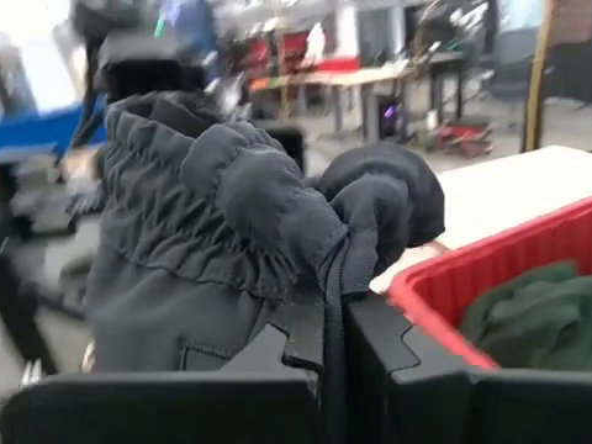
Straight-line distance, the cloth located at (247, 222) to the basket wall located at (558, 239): 21.4 inches.
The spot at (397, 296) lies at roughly 18.2 inches from the camera.
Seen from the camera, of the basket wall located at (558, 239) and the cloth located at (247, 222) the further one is the basket wall.
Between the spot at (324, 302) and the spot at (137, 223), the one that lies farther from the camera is the spot at (137, 223).
